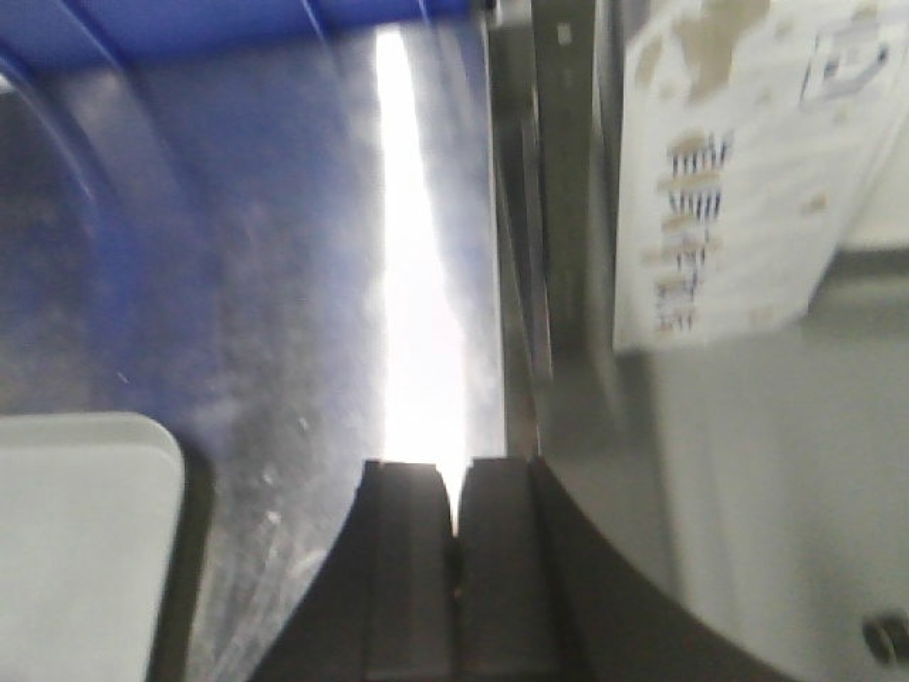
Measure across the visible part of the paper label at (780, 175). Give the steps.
True size ≈ 29.9 cm
Edges: (619, 175), (869, 175)
Size in pixels = 869 − 619 = 250 px
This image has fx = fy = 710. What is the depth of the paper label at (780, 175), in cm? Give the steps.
Depth = focal length × true size / size in pixels = 710 × 29.9 / 250 = 84.9 cm
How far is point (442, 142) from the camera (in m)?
0.361
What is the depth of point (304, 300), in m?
0.329
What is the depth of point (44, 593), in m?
0.282
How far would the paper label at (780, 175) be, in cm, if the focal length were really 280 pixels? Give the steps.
Depth = focal length × true size / size in pixels = 280 × 29.9 / 250 = 33.5 cm
